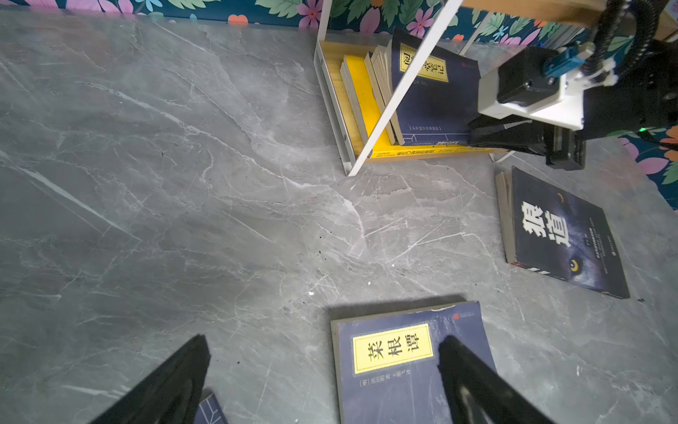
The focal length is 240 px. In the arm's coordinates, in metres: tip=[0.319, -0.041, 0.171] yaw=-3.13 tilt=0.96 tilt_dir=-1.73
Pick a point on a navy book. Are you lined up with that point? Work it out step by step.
Navy book: at (436, 111)
Where the gripper would land if lowered vertically: (290, 344)
Error right in the picture ≈ 0.156 m
Error up in the picture ≈ 0.243 m
Picture right, in the arm's axes = (cos(yaw), sin(yaw)) = (cos(-3.13), sin(-3.13)) = (-1.000, -0.012)
Picture up, in the arm's axes = (-sin(yaw), cos(yaw)) = (0.012, -1.000)
Move = error right × picture right + error up × picture up = 0.156 × (-1.000, -0.012) + 0.243 × (0.012, -1.000) = (-0.153, -0.245) m
Target = tip + move = (0.319, -0.041) + (-0.153, -0.245) = (0.166, -0.286) m
Length of the move = √((-0.153)² + (-0.245)²) = 0.289 m
Lined up (within 0.02 m)? 0.289 ≥ 0.02, so no
